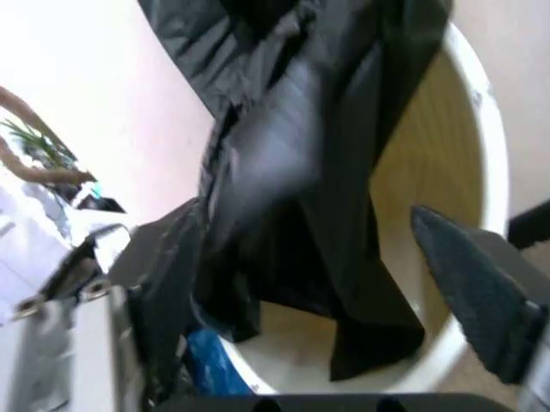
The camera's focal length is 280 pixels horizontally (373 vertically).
[INFO] point [516, 188] range from camera (cm): 44.0
[INFO] point [57, 93] depth (from camera) (cm): 58.5
[INFO] range to point [76, 142] (cm): 63.2
[INFO] point [48, 44] ↔ point [516, 188] distance (cm): 85.5
[INFO] point [530, 65] vs point [120, 104] farther: point [120, 104]
[INFO] point [48, 44] distance from lens (cm): 53.7
[INFO] distance point [76, 142] to point [57, 93] (cm): 8.3
